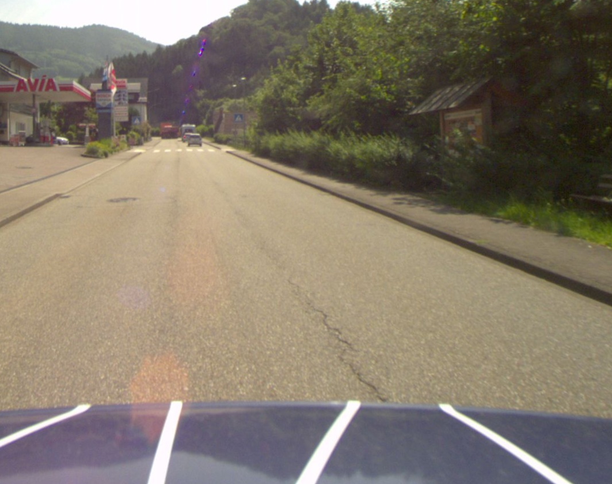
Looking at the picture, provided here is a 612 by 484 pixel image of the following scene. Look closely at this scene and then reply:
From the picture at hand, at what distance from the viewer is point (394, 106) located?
60.6ft

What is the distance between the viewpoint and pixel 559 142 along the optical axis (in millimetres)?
13367

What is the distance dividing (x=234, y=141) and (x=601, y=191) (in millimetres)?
45829

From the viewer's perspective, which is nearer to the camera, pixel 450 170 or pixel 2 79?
pixel 450 170

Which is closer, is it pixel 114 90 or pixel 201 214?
pixel 201 214

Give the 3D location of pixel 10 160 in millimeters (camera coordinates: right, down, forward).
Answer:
(-14224, -3634, 22625)

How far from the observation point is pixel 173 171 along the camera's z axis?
21791mm

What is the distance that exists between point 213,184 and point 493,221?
8998 millimetres

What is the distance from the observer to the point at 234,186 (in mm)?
16349

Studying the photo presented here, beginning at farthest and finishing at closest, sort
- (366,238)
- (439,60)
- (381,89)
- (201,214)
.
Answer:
(381,89), (439,60), (201,214), (366,238)

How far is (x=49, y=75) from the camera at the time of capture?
34.0 meters

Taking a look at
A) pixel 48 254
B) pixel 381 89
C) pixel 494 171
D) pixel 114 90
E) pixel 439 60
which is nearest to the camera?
pixel 48 254

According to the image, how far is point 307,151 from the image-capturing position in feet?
70.4

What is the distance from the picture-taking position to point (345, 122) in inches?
787

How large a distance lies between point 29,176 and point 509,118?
15.6 m

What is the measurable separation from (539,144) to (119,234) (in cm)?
1019

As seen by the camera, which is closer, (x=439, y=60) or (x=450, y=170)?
(x=450, y=170)

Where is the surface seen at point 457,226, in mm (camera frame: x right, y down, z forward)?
(2432, -333, 9993)

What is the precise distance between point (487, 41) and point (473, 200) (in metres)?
4.17

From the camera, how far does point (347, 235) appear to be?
9.27 metres

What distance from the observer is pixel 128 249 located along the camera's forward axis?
7470mm

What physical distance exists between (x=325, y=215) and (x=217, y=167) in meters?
14.0

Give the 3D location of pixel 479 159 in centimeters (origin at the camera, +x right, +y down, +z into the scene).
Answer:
(343, -178, 1197)
